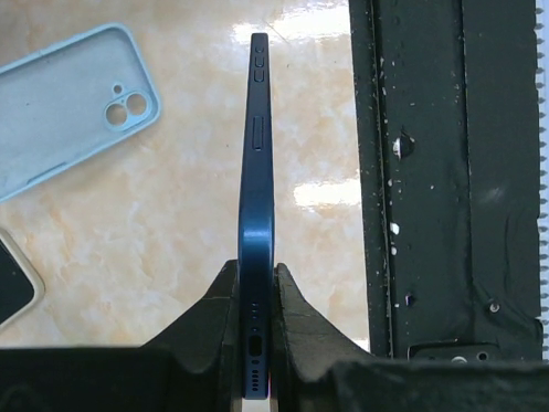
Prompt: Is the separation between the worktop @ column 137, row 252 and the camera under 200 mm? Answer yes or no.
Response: No

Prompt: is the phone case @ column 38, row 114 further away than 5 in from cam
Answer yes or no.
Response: Yes

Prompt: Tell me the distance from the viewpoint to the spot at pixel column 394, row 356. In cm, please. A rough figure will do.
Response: 36 cm

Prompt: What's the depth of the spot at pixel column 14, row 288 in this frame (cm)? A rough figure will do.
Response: 34 cm

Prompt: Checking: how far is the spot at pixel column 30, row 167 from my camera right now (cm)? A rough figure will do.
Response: 31 cm

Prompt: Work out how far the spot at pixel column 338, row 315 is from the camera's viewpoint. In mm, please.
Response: 355 mm

